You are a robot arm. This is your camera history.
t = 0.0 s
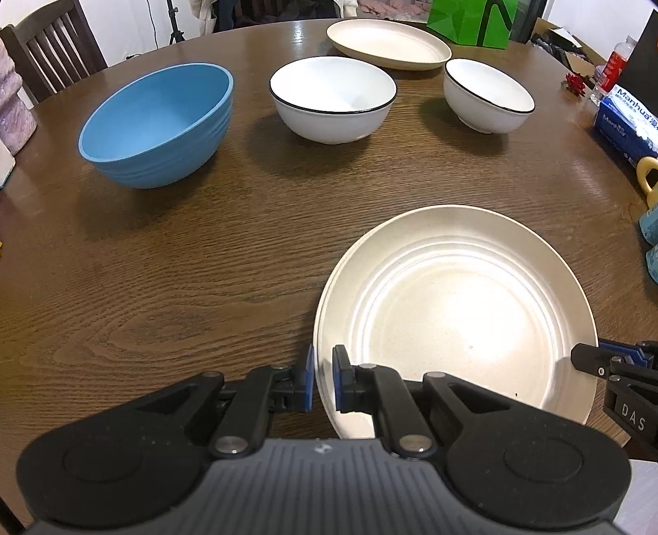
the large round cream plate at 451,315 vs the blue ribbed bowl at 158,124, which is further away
blue ribbed bowl
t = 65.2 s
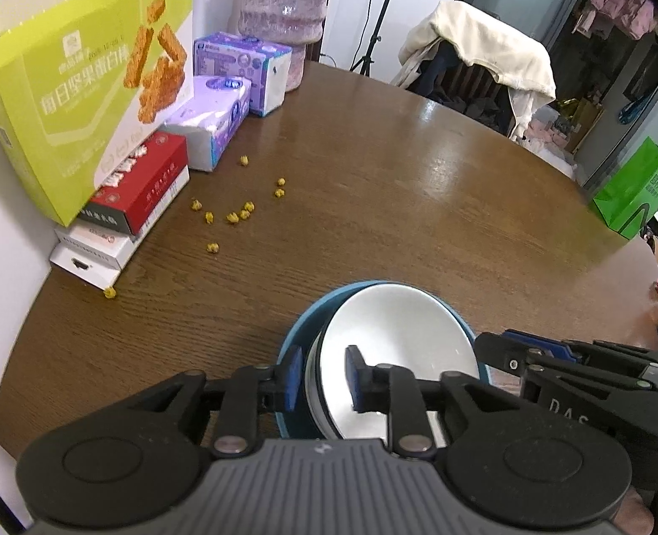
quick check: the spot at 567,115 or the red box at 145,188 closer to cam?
red box at 145,188
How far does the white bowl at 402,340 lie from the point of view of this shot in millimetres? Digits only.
185
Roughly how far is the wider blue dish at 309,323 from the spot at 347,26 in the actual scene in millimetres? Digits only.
1712
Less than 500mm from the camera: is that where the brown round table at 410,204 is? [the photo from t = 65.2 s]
Yes.
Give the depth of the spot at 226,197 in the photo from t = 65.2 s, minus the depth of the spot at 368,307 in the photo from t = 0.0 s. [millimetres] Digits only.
124
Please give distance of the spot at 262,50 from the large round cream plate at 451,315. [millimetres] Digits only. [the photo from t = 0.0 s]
466
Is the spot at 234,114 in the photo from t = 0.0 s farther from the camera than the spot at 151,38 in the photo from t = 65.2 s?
Yes.
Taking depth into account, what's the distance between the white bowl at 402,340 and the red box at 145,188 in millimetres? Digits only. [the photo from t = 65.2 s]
238
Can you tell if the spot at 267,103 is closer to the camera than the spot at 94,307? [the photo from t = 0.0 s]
No.
